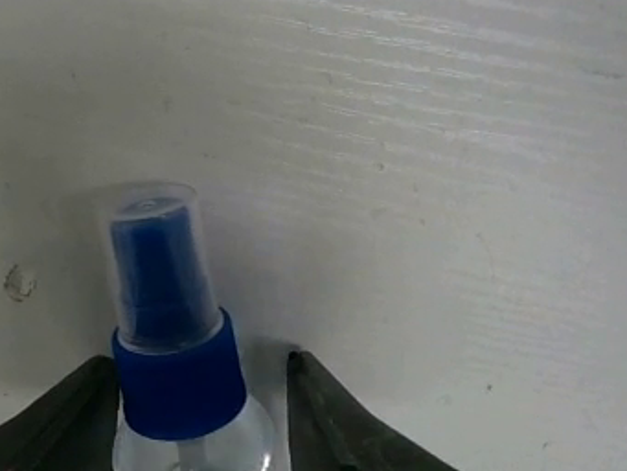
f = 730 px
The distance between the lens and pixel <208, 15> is 12.1 cm.
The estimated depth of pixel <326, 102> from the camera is 12.9 cm.
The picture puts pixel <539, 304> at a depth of 14.9 cm.
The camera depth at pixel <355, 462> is 8.7 cm.
